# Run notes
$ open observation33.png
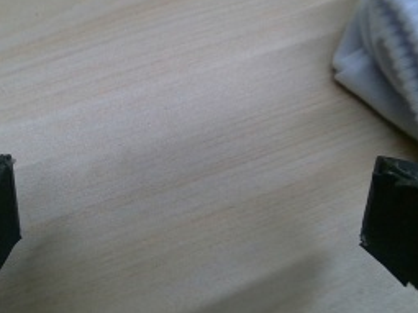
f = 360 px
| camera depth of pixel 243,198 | 13.4 centimeters |
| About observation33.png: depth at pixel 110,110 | 13.4 centimeters |
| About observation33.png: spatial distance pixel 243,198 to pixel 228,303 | 3.6 centimeters |
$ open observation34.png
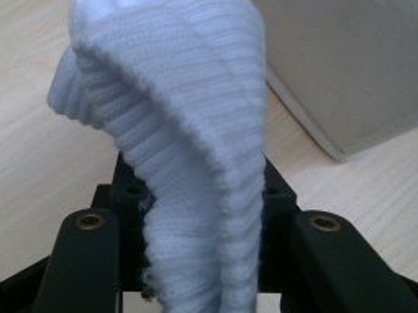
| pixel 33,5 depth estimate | 19.4 centimeters |
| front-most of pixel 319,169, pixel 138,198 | pixel 138,198 |
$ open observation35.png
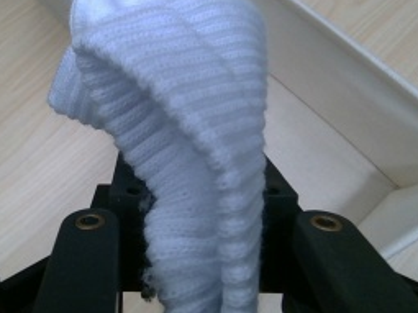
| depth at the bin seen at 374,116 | 25.9 centimeters |
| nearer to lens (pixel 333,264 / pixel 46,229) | pixel 333,264 |
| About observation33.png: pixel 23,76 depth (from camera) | 13.1 centimeters |
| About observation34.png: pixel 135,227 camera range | 8.3 centimeters |
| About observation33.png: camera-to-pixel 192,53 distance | 15.0 centimeters |
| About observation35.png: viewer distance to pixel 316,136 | 31.5 centimeters |
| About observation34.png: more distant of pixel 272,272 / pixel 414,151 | pixel 414,151 |
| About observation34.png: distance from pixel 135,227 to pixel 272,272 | 3.4 centimeters |
